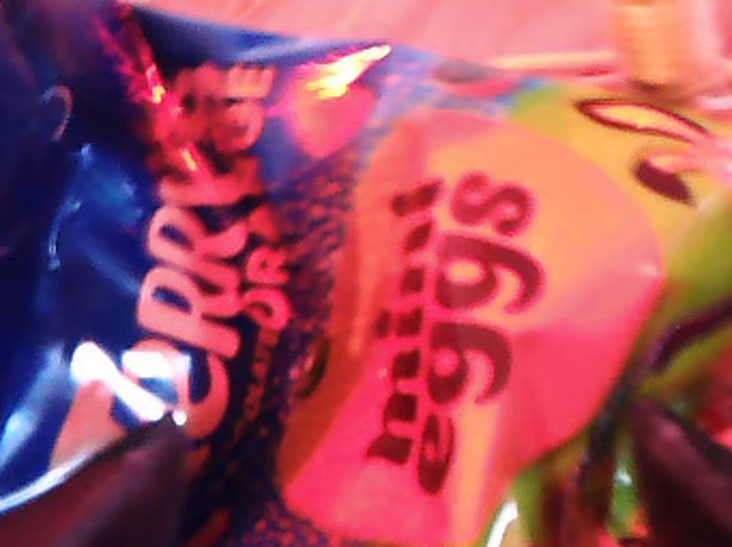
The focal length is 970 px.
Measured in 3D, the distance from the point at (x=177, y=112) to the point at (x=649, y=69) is 3 inches.
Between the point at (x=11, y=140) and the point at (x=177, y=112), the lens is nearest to the point at (x=11, y=140).
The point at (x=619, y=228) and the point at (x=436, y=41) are 12 inches apart.
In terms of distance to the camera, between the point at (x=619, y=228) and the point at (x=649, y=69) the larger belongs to the point at (x=649, y=69).
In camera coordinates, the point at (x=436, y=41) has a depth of 16 inches.
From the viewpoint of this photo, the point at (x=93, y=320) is 6 inches away.
